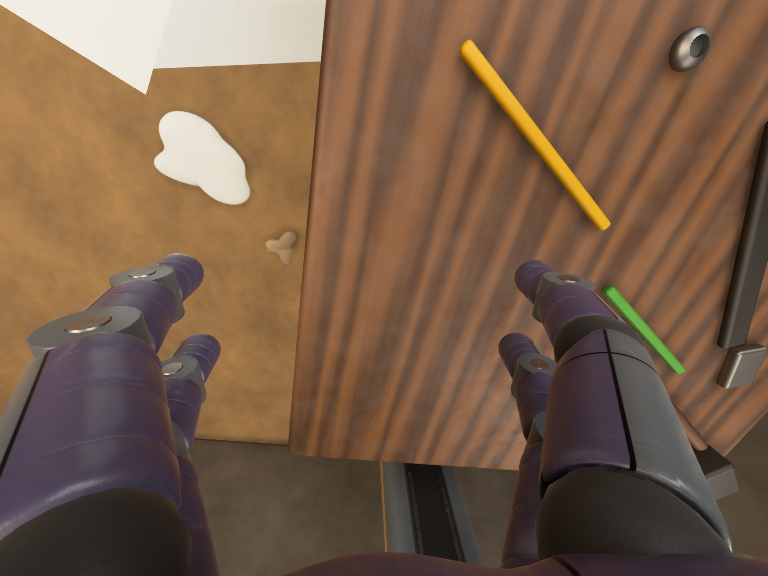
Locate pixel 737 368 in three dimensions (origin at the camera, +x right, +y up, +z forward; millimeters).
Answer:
(585, -133, 470)

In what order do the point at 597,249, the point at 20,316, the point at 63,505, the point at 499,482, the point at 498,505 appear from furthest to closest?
the point at 499,482 → the point at 498,505 → the point at 20,316 → the point at 597,249 → the point at 63,505

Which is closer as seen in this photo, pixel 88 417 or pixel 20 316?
pixel 88 417

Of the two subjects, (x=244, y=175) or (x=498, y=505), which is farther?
(x=498, y=505)

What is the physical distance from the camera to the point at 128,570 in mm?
32

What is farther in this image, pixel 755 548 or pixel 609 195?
pixel 755 548

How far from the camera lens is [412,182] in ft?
1.111

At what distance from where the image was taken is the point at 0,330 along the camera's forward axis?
1.207 metres

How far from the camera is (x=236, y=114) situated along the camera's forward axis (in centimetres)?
95.5

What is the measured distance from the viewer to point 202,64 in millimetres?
896

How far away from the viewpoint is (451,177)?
0.339 meters

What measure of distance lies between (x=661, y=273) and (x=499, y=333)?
0.797 ft

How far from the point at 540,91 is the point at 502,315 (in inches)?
10.96

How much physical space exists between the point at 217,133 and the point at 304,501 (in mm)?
1583

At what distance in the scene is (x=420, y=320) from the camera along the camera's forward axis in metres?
0.415

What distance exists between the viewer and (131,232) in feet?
3.554

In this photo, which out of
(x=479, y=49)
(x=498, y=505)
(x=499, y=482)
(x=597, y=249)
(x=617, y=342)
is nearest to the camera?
(x=617, y=342)

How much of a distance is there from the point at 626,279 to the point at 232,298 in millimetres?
1286

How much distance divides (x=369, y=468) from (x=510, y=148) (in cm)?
167.6

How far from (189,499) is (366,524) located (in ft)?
5.210

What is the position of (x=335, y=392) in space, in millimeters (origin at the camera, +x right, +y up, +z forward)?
(-78, -169, 458)

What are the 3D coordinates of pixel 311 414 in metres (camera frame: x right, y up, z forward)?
(-0.121, -0.211, 0.474)

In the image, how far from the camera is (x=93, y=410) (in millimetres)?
47
